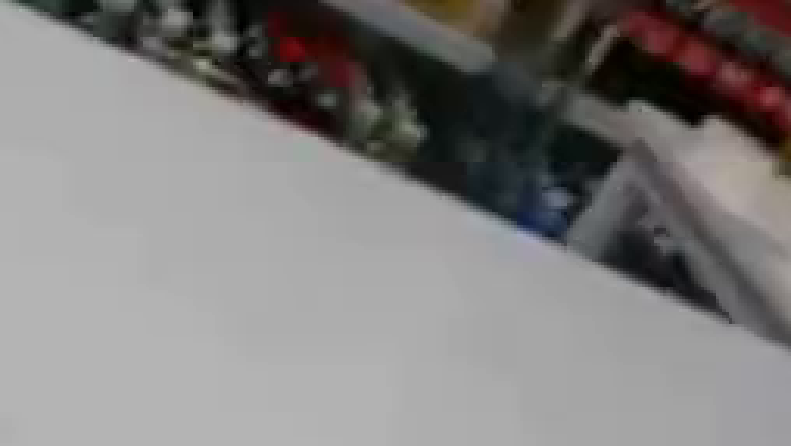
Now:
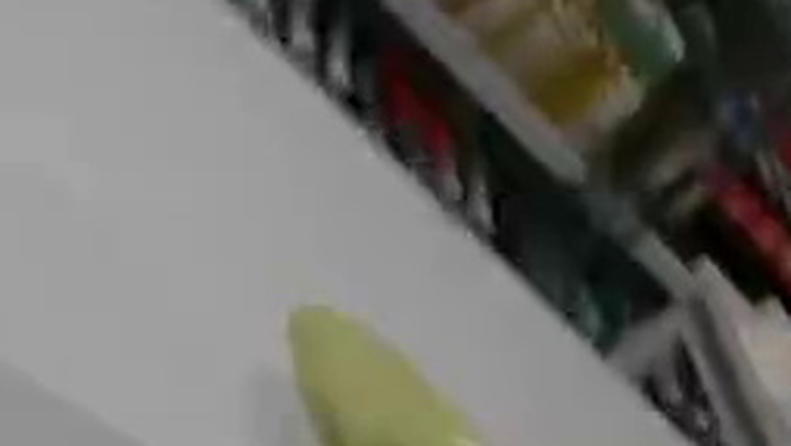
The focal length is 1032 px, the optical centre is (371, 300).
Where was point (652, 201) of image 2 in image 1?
[566, 59]
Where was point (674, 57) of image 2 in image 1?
out of view
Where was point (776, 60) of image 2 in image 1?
out of view
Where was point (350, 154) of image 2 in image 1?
[128, 87]
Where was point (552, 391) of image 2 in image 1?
[401, 250]
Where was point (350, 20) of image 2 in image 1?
out of view
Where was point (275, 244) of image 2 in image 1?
[19, 183]
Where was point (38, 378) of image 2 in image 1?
out of view
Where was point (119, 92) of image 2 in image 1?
out of view
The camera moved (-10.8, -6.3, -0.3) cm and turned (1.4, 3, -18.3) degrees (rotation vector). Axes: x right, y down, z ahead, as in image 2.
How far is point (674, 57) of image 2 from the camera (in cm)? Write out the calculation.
Same point in image 1: out of view, so can't triangulate
Depth ≈ 133.7 cm
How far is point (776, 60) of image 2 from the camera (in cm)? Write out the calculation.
Same point in image 1: out of view, so can't triangulate
Depth ≈ 125.7 cm
